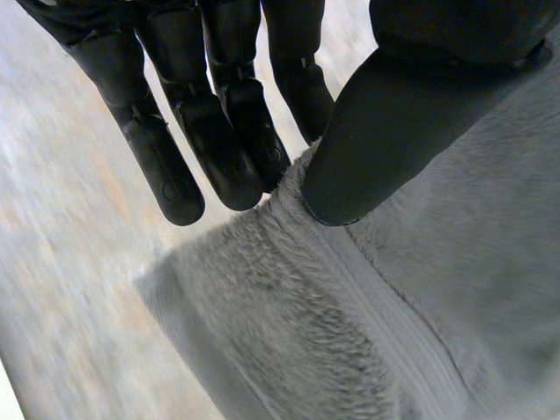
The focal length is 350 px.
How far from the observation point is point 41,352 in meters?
0.46

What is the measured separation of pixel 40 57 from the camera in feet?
1.74

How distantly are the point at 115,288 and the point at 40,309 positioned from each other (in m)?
0.10

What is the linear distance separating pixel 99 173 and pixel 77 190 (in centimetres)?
3.9

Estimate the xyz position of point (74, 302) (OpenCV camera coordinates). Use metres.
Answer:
(-0.283, 0.128, 0.472)

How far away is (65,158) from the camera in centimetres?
50.9

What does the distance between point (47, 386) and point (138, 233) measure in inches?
9.00

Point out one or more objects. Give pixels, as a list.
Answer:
- grey terry towel (351, 334)

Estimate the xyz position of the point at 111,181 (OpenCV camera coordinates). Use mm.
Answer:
(-247, -41, 506)

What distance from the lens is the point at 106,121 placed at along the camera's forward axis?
0.52 meters

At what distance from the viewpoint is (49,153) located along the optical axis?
0.51 metres

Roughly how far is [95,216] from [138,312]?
15.2cm

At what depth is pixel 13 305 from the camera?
1.539 ft

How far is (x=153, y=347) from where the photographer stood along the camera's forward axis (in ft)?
1.52

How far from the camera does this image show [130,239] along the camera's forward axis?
49.1cm
